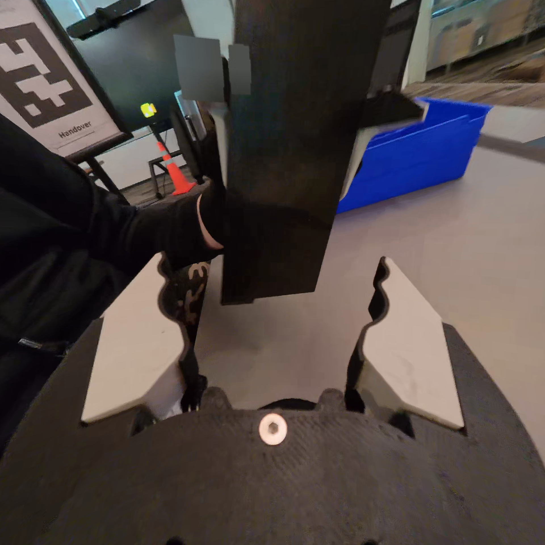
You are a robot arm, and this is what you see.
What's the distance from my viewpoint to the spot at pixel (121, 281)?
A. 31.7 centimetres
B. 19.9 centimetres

A

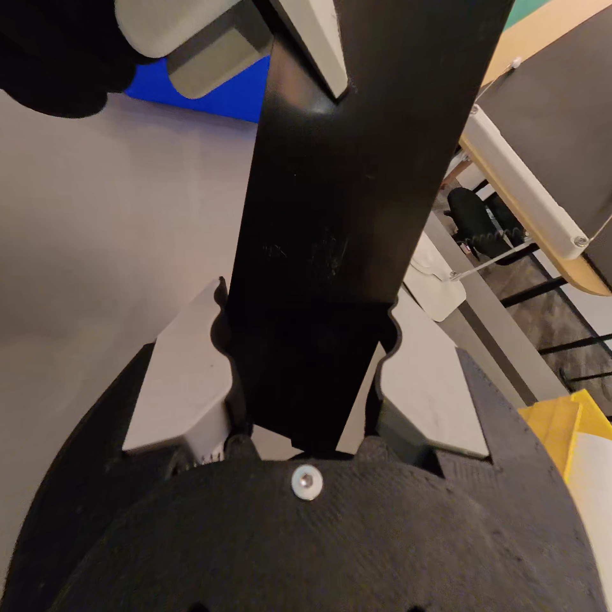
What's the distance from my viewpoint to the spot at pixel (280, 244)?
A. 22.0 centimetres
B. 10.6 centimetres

B

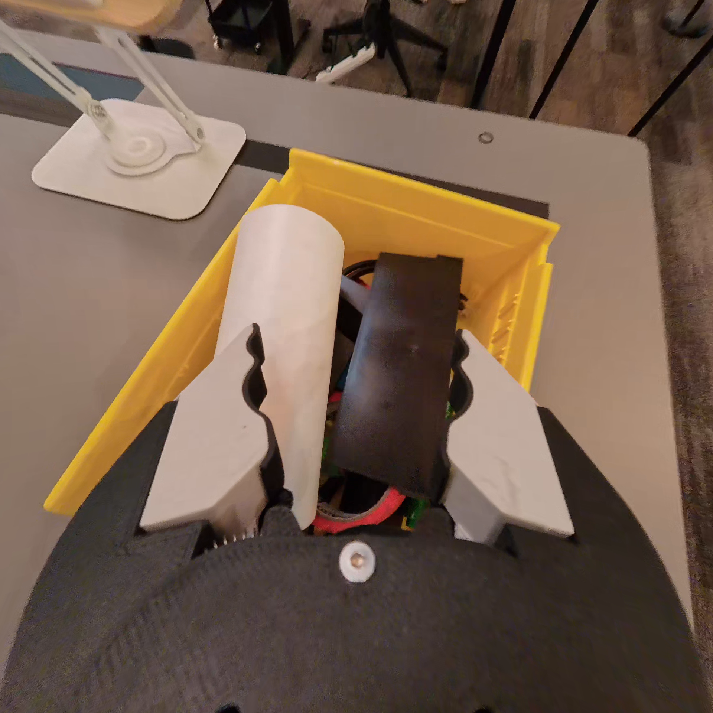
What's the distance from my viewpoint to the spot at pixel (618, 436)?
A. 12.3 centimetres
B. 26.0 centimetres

B

